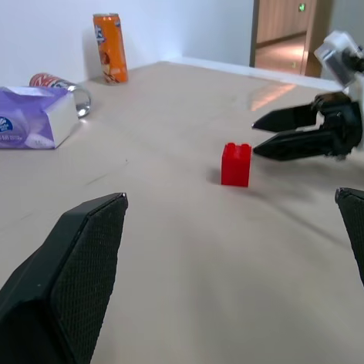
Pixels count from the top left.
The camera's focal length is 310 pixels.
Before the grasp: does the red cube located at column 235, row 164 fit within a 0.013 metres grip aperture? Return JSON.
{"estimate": false}
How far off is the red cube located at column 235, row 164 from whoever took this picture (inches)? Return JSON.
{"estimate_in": 12.5}
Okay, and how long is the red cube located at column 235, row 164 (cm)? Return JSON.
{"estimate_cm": 4.6}
